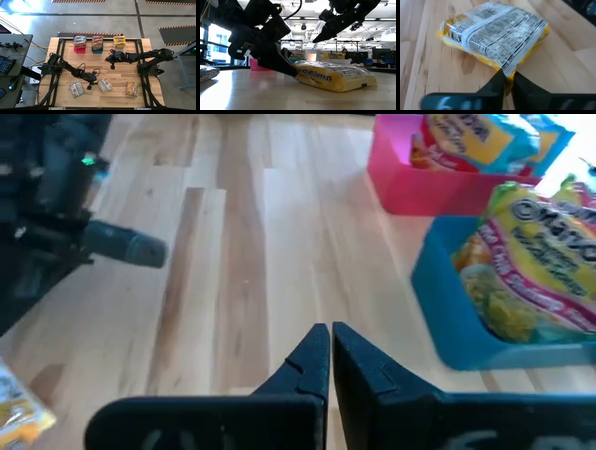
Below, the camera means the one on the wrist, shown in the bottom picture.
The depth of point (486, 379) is 25 cm.
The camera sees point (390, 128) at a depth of 41 cm.
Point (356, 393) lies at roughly 7 cm from the camera.
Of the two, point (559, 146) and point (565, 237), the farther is point (559, 146).
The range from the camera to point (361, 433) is 7 cm.
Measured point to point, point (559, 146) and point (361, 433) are 39 cm apart.
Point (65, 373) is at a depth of 21 cm.
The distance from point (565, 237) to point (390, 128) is 27 cm.
